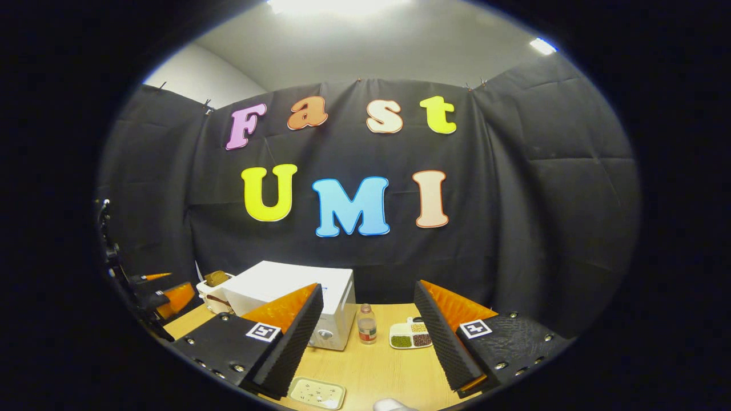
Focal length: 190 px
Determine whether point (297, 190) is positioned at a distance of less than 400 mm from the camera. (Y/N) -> N
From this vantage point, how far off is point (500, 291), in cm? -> 62.1
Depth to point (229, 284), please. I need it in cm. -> 44.7
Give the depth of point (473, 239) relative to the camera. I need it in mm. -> 843
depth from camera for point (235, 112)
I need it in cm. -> 78.7
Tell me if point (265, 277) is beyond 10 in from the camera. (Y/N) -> Y
